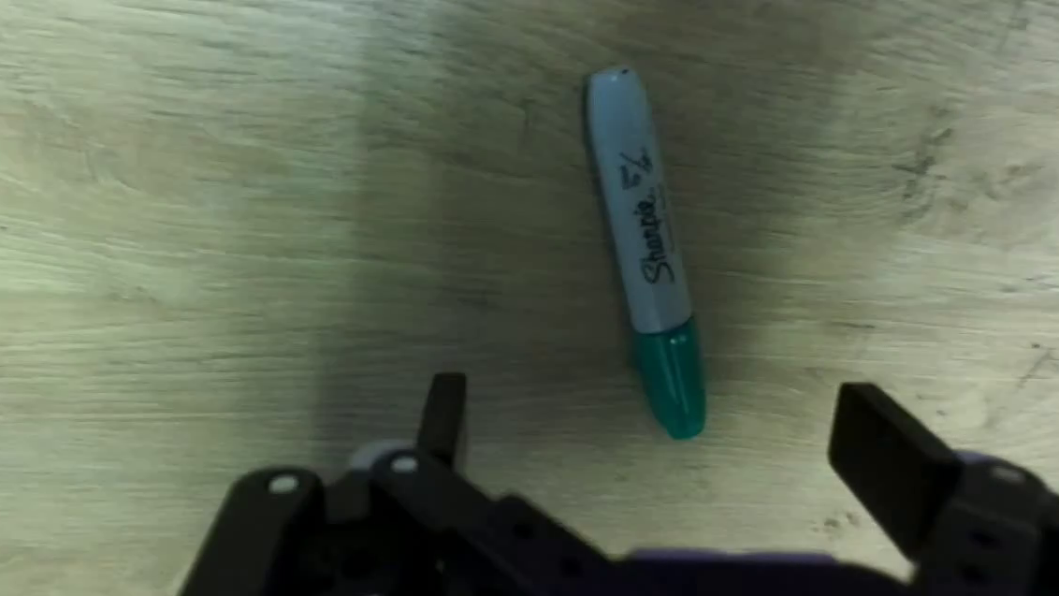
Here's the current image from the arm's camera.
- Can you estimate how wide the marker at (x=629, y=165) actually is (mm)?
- roughly 21 mm
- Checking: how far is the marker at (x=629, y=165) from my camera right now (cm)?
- roughly 21.3 cm
